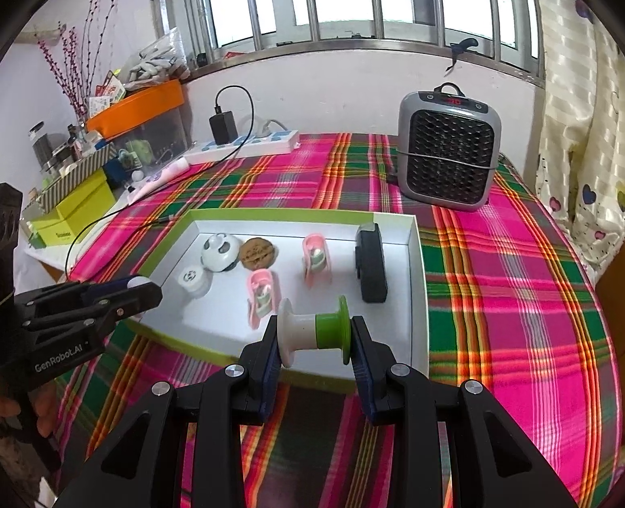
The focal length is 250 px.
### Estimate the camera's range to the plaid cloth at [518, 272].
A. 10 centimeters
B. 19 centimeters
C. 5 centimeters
B.

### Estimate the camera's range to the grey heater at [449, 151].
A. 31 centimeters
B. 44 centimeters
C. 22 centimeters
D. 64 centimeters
C.

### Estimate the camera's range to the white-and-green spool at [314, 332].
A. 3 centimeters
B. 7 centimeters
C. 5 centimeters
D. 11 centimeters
D.

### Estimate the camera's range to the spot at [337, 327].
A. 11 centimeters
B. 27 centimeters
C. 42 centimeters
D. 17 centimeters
A.

